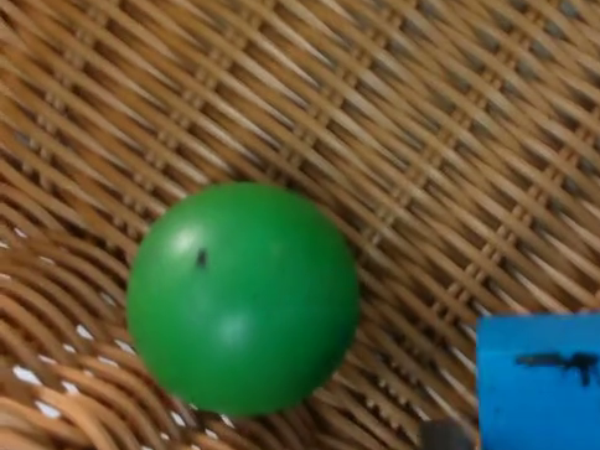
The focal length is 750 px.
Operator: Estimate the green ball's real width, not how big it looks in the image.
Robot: About 4.3 cm
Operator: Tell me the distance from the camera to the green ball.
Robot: About 13.4 cm
